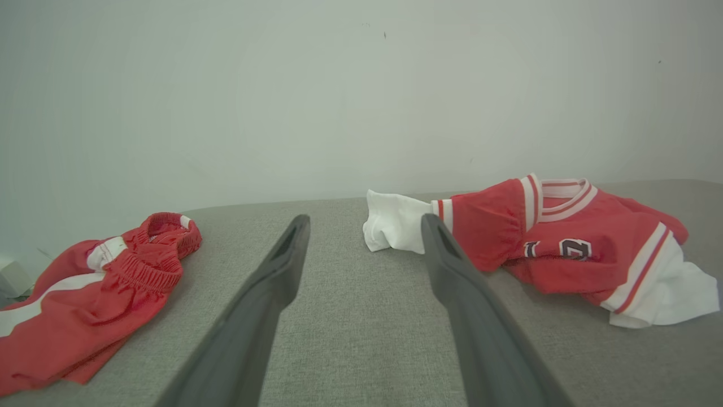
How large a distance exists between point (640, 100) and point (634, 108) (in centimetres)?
1.8

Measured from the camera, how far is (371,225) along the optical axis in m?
0.30

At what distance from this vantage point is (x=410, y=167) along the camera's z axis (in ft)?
2.04

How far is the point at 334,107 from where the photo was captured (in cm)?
55.6

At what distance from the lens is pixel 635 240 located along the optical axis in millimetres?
237

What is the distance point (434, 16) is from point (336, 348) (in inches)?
22.35

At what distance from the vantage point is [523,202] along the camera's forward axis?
0.22 meters

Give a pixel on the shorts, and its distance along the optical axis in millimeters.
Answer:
[102,282], 231 millimeters

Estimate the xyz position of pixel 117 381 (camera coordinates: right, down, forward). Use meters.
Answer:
(-0.192, 0.129, 0.198)

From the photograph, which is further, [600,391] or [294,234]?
[600,391]

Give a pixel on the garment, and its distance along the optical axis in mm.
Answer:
[565, 249], 228 mm

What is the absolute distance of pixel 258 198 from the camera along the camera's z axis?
25.23 inches

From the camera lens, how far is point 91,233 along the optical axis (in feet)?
2.19

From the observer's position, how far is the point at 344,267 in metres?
0.29

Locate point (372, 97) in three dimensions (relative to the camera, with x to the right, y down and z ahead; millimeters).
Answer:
(18, -242, 550)

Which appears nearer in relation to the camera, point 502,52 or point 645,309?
point 645,309

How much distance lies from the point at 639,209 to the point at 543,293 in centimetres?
17.1

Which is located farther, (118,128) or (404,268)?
(118,128)

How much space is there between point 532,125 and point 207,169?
729 millimetres
